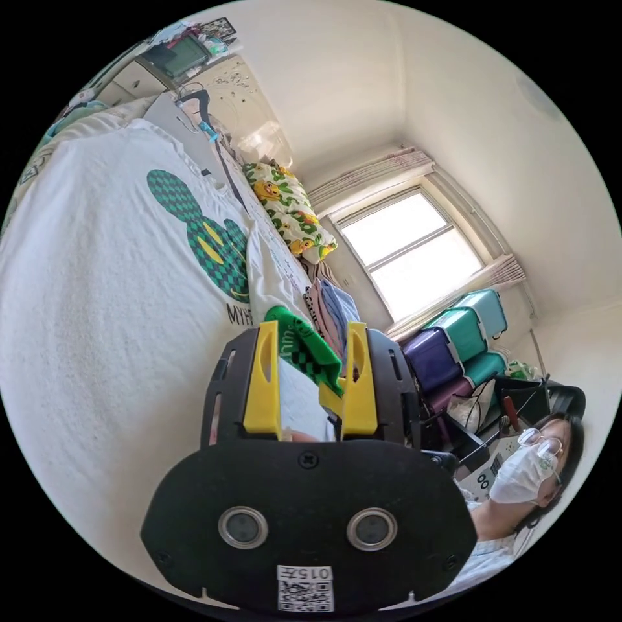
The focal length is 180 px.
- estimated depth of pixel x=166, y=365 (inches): 5
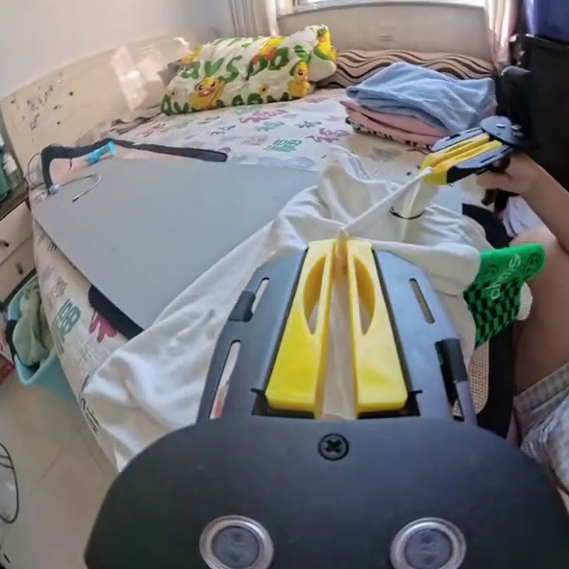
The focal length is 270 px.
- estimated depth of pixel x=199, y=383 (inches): 13
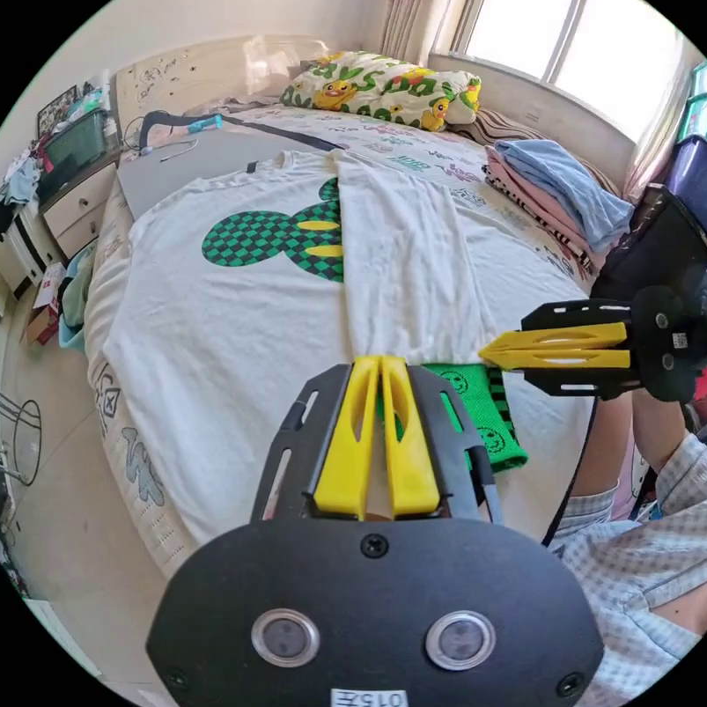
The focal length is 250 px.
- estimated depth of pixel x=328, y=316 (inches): 11
